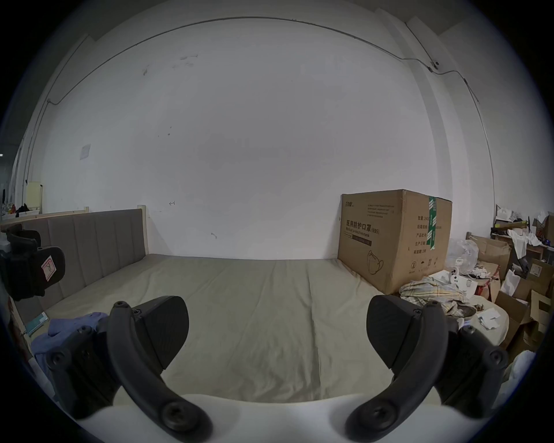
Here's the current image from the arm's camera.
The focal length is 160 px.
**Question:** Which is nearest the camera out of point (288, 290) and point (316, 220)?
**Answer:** point (288, 290)

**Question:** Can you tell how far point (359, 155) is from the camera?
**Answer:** about 113.9 centimeters

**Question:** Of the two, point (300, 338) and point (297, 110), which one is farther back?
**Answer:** point (297, 110)

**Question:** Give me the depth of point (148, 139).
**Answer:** about 93.5 centimeters

